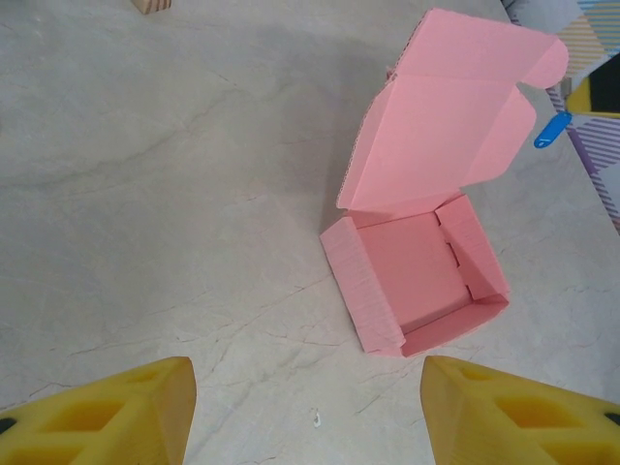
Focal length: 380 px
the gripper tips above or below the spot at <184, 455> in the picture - above
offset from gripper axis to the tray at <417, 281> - 10.3 centimetres to the right, then 12.0 centimetres down
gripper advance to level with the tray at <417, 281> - 22.5 centimetres
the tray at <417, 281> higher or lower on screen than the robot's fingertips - higher
